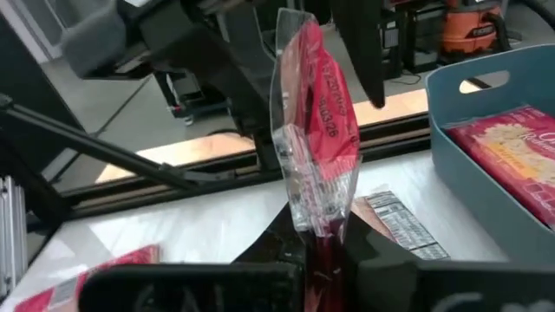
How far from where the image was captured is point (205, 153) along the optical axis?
0.510 m

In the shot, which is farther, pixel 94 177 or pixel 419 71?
pixel 419 71

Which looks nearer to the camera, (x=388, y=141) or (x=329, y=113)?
(x=329, y=113)

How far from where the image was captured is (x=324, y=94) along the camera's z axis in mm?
92

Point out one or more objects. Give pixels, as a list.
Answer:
- popcorn bag (323,227)

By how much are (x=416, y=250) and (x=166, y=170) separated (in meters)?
0.324

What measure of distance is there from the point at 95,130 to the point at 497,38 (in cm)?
359.7

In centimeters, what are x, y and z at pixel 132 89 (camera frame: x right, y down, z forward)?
(-181.5, -84.1, 347.0)

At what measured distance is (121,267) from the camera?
0.115 feet

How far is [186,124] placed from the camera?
2.487 m

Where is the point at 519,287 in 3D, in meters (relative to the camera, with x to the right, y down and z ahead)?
(0.030, 0.016, 0.035)

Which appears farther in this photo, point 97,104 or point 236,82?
point 97,104

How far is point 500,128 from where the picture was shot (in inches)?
12.98

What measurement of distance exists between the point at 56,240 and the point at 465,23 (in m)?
2.797

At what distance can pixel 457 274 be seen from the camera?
35mm

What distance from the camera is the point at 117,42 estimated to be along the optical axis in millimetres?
123

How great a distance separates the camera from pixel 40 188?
0.399 metres
